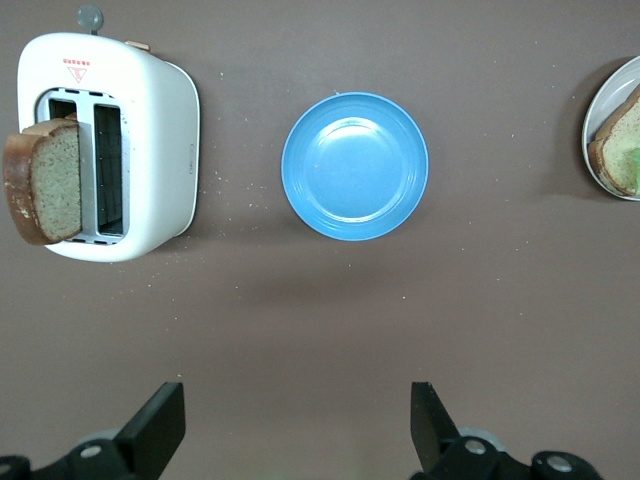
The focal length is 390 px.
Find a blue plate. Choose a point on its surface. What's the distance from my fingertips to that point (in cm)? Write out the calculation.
Where the fingertips would meet: pixel (299, 390), depth ≈ 16.4 cm
Blue plate: pixel (354, 155), depth ≈ 53.6 cm
Ahead = object depth − fingertip depth = 53.6 − 16.4 = 37.2 cm
Right of the fingertips ≈ 5.3 cm
Down from the fingertips ≈ -18.5 cm
Total distance = √(ahead² + right² + down²) = √(37.2² + 5.3² + (-18.5)²) = 41.9 cm
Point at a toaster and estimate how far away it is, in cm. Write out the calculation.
Pixel: (134, 104)
Edge pixels: (108, 38), (108, 261)
Span in pixels = 261 − 38 = 223 px
Physical span ≈ 21.6 cm
Depth = focal length × physical span / span in pixels = 390 × 21.6 / 223 = 37.8 cm
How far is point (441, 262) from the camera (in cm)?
58.6
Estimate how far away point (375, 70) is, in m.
0.516
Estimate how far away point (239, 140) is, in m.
0.534
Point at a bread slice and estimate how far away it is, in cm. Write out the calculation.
Pixel: (41, 159)
Edge pixels: (39, 123), (44, 244)
Span in pixels = √((44 − 39)² + (244 − 123)²) = 121 px
Physical span ≈ 10.6 cm
Depth = focal length × physical span / span in pixels = 390 × 10.6 / 121 = 34.2 cm
